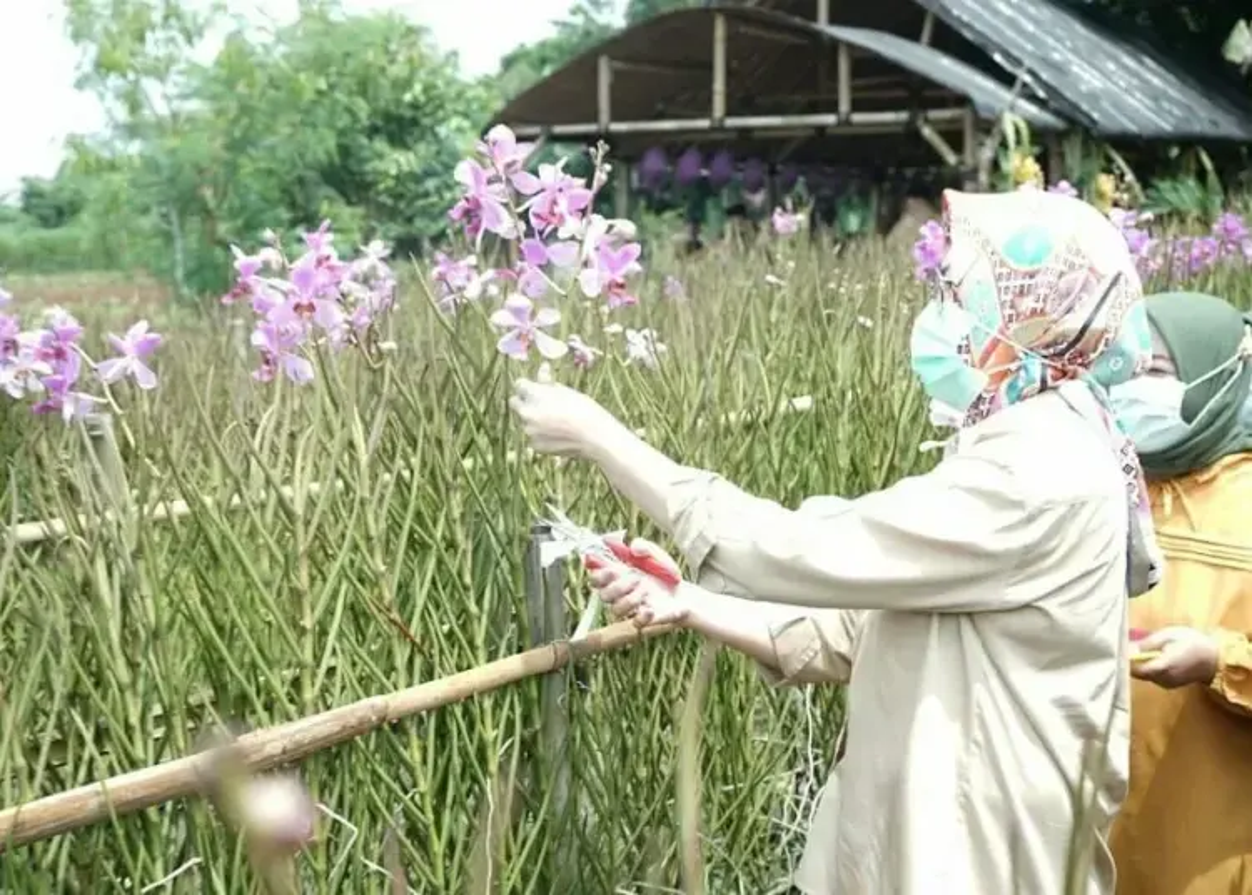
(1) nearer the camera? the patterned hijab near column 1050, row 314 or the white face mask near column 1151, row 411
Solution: The patterned hijab.
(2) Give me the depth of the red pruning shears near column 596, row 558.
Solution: 2.68 metres.
